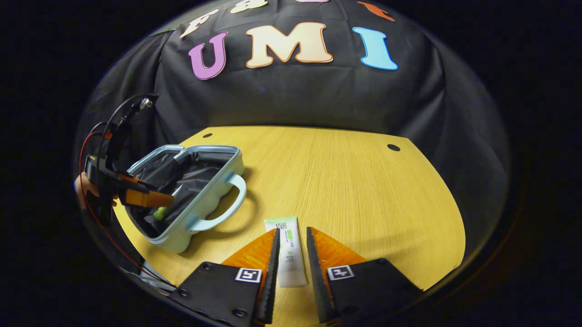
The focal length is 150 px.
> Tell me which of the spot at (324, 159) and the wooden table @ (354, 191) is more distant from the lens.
The spot at (324, 159).
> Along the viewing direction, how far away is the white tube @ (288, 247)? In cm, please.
20.3 cm.
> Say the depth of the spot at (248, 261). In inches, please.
3.2 in.
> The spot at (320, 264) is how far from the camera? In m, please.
0.077 m.
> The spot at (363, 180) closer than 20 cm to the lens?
Nope.
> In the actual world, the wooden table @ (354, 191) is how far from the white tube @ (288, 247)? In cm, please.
20.1 cm.
